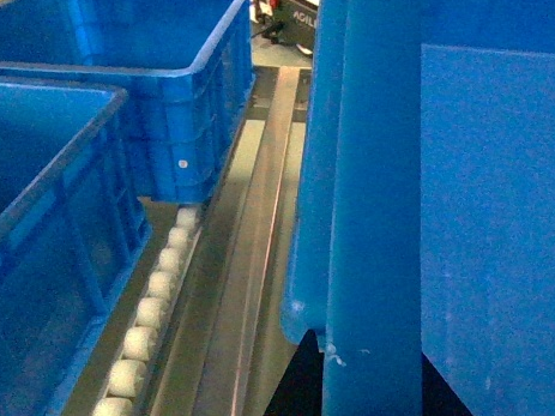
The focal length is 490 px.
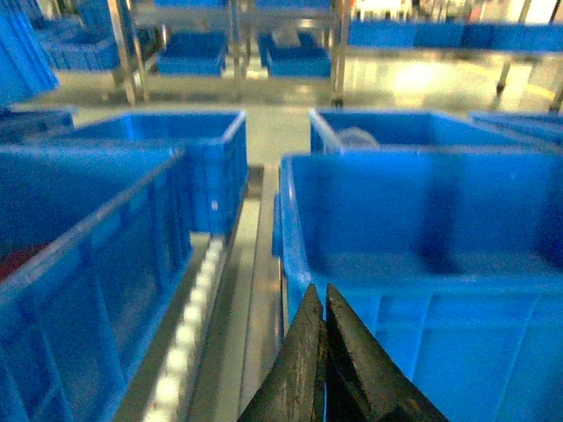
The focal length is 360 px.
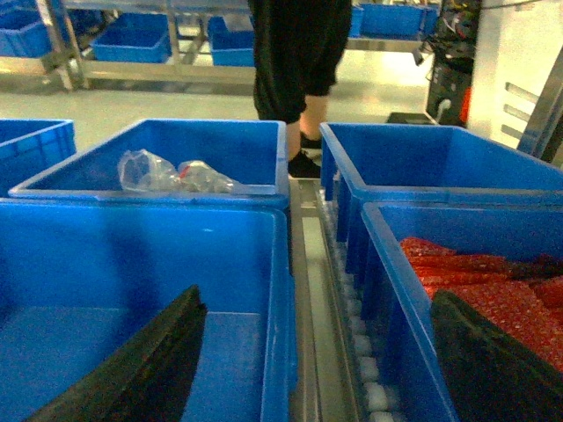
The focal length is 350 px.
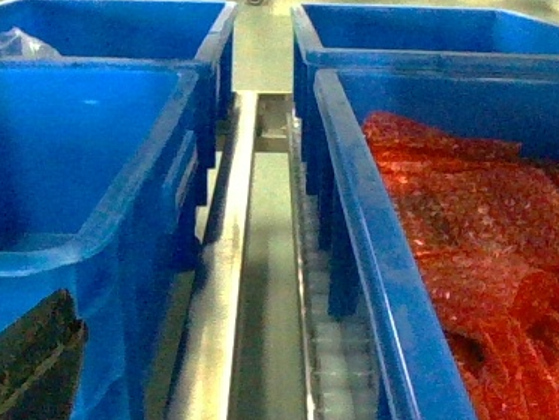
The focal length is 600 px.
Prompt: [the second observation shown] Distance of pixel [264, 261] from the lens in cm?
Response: About 52 centimeters

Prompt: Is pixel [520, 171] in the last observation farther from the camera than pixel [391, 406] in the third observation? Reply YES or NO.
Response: YES

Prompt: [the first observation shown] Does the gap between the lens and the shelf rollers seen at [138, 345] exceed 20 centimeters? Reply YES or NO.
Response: YES

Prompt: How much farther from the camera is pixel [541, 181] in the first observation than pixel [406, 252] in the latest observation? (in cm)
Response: 4 centimeters

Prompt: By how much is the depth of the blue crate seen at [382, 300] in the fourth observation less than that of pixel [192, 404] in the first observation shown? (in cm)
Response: 19 centimeters

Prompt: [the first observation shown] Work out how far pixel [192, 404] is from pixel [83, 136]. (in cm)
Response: About 23 centimeters

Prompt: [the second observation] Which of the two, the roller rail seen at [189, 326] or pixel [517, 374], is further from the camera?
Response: The roller rail seen at [189, 326]

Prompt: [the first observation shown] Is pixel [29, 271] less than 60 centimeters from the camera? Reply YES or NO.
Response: YES

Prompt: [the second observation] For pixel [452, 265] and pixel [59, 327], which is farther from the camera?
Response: Pixel [452, 265]

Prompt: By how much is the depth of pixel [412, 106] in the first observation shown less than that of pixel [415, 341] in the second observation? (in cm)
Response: 12 centimeters

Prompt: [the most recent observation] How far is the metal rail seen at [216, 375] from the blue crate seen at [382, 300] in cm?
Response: About 23 centimeters

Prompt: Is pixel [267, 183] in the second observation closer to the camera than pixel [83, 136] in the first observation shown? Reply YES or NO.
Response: NO

